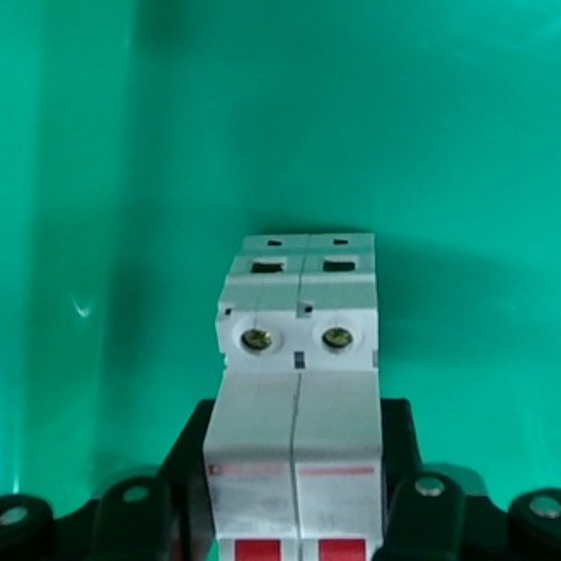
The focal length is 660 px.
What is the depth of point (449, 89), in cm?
16.8
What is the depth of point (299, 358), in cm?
15.2
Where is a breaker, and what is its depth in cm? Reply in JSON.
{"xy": [294, 442], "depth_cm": 13.5}
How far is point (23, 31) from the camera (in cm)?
14.2
